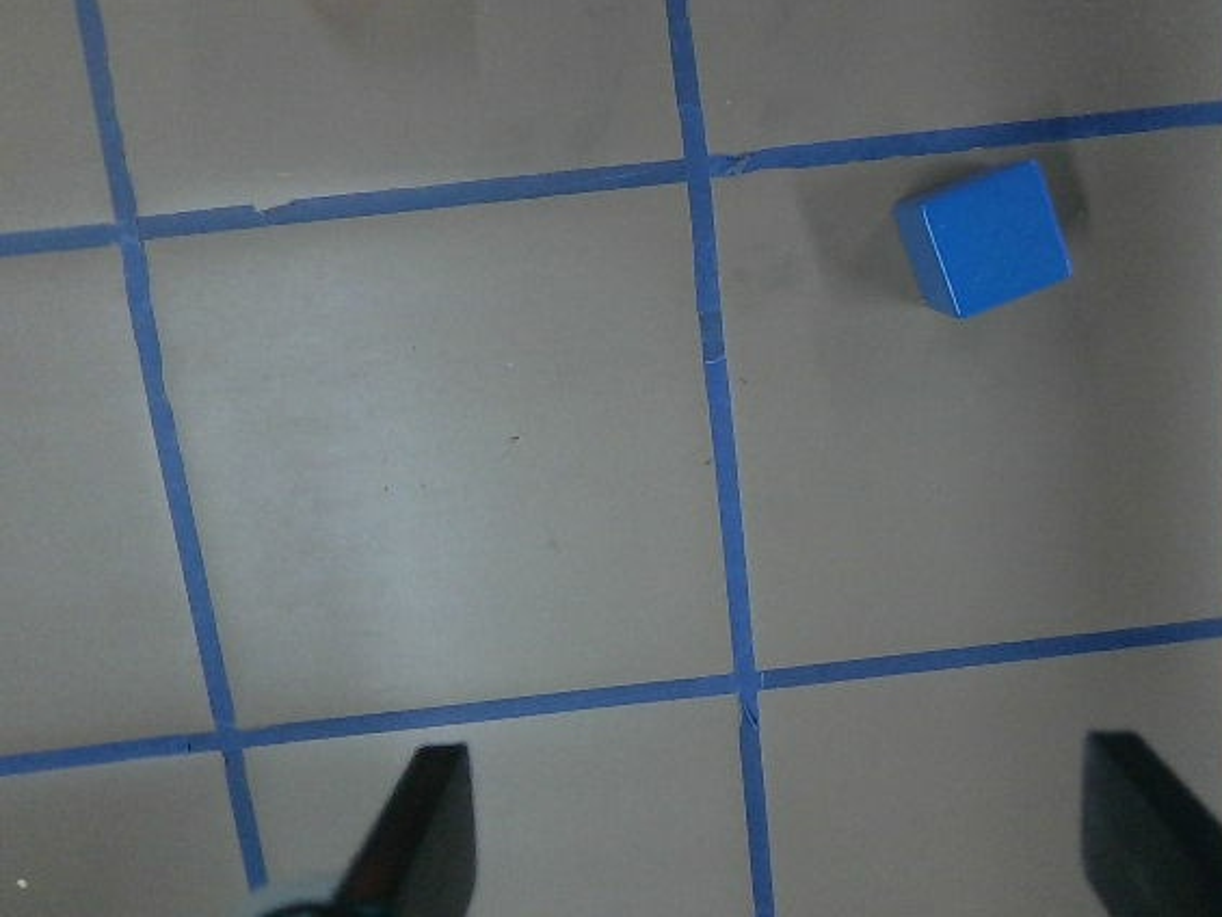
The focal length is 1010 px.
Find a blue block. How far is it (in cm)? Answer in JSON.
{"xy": [983, 241], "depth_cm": 39.4}
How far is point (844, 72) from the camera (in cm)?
43.0
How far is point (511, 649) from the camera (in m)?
0.47
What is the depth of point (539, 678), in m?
0.47
